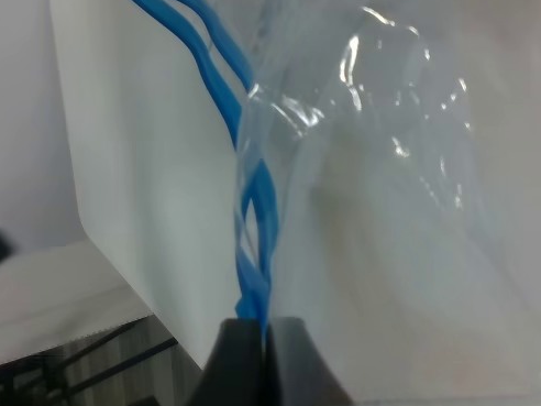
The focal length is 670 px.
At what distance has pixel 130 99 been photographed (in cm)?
59.7

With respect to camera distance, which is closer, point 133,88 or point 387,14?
point 387,14

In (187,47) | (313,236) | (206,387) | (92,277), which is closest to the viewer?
(206,387)

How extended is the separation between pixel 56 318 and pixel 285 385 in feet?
4.613

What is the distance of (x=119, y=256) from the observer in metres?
0.730

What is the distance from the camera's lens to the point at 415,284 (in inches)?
12.40

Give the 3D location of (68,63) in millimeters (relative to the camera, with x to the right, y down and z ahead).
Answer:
(-223, -154, 733)

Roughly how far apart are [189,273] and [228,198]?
0.115 m

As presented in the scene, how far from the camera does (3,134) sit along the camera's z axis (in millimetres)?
812

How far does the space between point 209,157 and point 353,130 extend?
180 mm

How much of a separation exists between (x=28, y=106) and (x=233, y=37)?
1.583 feet

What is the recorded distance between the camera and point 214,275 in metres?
0.520

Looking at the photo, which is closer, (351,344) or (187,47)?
(351,344)

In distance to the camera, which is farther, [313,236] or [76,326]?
[76,326]

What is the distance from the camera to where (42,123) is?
0.830 metres

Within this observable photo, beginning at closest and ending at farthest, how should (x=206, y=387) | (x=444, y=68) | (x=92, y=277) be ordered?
(x=206, y=387) < (x=444, y=68) < (x=92, y=277)

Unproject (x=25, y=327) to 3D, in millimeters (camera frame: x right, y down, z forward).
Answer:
(-504, 256, 1375)

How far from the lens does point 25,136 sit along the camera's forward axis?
32.53 inches

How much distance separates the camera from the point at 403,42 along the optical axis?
29.9cm

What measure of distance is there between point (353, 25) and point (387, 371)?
17.0cm

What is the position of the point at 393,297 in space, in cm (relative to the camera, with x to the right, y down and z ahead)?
(5.9, 4.5, 32.6)

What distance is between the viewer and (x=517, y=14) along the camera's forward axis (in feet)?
0.819

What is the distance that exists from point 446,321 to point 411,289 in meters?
0.021
